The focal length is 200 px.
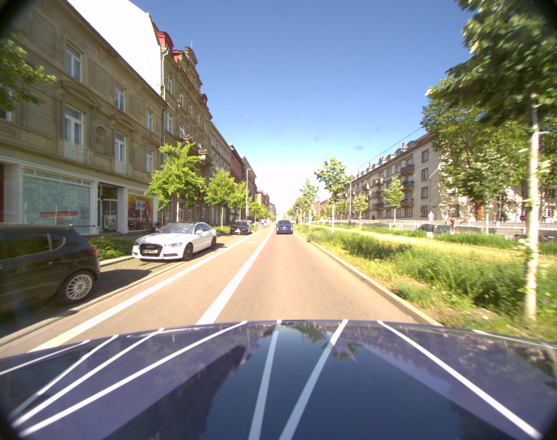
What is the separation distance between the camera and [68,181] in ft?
35.0

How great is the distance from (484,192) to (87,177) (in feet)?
77.7

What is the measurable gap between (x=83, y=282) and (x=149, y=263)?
12.1 ft

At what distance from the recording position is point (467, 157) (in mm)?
24260

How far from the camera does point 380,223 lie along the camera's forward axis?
89.7ft

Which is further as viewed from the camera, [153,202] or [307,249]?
[153,202]

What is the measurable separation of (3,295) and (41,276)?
0.40 metres

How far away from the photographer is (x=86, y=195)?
11.7 m

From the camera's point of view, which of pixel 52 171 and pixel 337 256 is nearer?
pixel 337 256

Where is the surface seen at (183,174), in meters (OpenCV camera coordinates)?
(-5.94, -2.97, 12.13)

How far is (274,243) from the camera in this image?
14005mm

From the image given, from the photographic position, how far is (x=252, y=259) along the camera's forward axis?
8.33 metres

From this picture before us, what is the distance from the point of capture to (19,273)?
2.83 m

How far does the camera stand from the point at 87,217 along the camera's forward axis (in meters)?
11.8

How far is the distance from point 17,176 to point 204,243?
27.6 ft

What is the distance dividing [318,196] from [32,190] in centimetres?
2101

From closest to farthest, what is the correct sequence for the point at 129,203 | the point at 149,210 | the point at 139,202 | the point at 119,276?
the point at 119,276
the point at 129,203
the point at 139,202
the point at 149,210

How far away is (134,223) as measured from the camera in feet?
50.7

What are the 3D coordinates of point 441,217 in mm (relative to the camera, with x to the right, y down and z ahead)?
(25279, -763, 30490)

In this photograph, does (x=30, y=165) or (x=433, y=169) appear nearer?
(x=30, y=165)

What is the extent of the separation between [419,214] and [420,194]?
351cm

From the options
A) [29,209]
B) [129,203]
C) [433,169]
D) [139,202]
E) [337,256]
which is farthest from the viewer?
[433,169]

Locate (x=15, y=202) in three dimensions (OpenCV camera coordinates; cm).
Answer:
(-1137, -86, 842)
